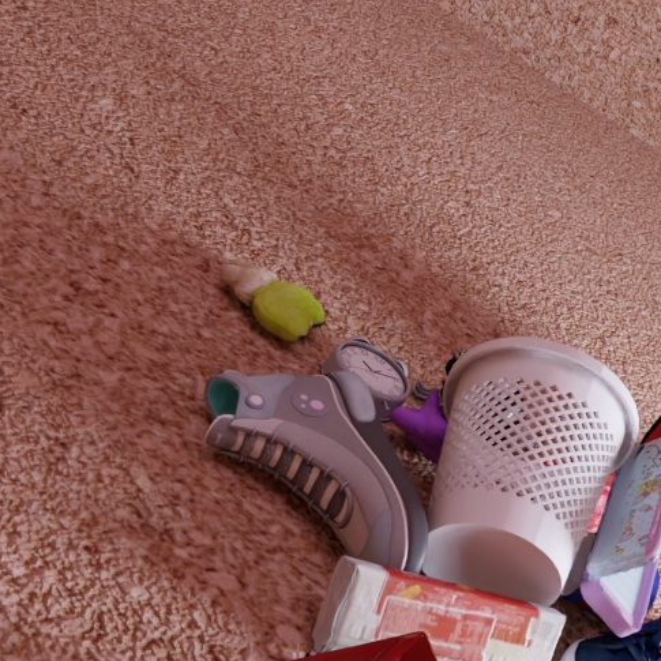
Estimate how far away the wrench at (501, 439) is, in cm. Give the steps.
Opposite edges: (443, 439), (564, 464)
Physical span across the line of sight ≈ 13.3 cm
Apparent span = √((564 - 443)² + (464 - 439)²) = 124 px
Focal length ≈ 1250 px
Distance = focal length × physical span / apparent span = 1250 × 13.3 / 124 = 134.1 cm
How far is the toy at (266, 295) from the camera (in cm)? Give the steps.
Opposite edges: (221, 274), (323, 323)
Physical span across the line of sight ≈ 12.0 cm
Apparent span = √((323 - 221)² + (323 - 274)²) = 113 px
Distance = focal length × physical span / apparent span = 1250 × 12.0 / 113 = 132.7 cm
